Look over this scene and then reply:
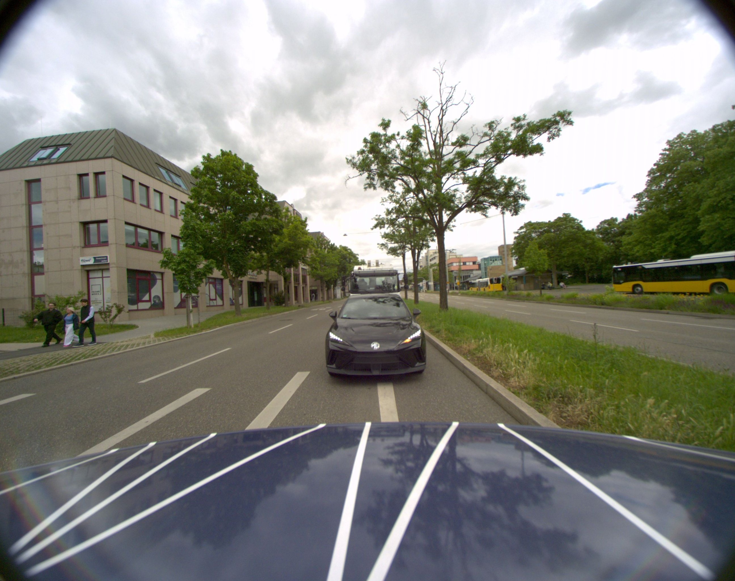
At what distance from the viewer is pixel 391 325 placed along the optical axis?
5.15 metres

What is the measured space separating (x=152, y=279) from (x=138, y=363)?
17385 millimetres

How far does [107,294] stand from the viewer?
58.4 ft

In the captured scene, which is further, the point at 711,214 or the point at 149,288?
the point at 711,214

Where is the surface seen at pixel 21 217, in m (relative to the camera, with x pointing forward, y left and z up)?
(18.01, 24.28, 5.31)

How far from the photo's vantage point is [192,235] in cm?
1317

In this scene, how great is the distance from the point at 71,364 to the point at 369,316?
26.9 ft

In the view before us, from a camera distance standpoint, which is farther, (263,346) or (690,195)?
(690,195)

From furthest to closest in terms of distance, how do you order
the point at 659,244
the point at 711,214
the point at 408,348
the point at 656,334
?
the point at 659,244
the point at 711,214
the point at 656,334
the point at 408,348

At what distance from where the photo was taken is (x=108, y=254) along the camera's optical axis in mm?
17427

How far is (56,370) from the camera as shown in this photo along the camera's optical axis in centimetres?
645

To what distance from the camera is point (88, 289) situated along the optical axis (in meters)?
17.8

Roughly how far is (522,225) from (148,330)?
5427 cm

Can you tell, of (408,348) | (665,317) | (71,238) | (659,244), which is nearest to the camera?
(408,348)

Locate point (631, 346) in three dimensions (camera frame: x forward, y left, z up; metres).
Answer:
(6.74, -6.86, -1.38)

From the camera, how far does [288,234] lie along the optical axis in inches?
943

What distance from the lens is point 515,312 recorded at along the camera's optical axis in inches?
629

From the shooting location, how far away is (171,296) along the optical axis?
840 inches

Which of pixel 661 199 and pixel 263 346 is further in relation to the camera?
pixel 661 199

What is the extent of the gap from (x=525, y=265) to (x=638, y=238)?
38.0 feet

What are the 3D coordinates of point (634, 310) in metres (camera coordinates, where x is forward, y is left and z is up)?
(14.57, -14.99, -0.98)

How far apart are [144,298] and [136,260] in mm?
2888

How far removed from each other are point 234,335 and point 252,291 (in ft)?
87.8
